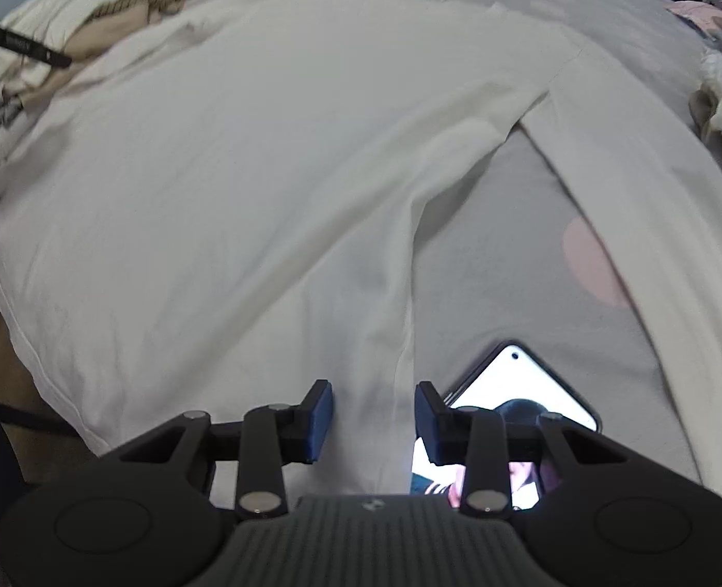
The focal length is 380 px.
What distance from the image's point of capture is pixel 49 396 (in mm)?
197

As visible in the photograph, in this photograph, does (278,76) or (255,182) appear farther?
(278,76)

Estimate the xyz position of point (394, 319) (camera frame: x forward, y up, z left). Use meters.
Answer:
(0.197, -0.013, -0.017)

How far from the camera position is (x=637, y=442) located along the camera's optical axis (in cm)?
15.7

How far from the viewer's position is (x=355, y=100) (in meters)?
0.292

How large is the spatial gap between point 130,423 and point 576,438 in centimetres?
21.1

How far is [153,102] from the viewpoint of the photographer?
0.328 meters

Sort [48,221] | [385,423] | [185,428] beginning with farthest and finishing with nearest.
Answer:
[48,221] > [385,423] > [185,428]

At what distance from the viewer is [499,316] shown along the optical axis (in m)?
0.198

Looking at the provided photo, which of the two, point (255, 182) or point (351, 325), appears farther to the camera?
point (255, 182)

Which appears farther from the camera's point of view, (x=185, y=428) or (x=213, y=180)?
(x=213, y=180)

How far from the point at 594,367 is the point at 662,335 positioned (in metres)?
0.060

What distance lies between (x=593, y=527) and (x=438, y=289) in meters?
0.168

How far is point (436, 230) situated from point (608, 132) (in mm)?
216

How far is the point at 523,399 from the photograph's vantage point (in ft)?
0.569

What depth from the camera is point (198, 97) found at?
1.044 feet

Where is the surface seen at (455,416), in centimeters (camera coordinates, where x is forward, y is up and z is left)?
(9.7, -3.2, -2.5)

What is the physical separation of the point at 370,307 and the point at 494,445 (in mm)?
131

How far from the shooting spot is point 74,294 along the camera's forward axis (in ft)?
0.732

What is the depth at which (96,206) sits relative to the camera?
0.260 metres

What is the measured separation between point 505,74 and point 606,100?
11.3cm

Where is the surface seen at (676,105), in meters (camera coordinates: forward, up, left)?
(0.318, 0.239, -0.390)

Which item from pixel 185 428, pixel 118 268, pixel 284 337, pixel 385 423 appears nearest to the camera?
pixel 185 428
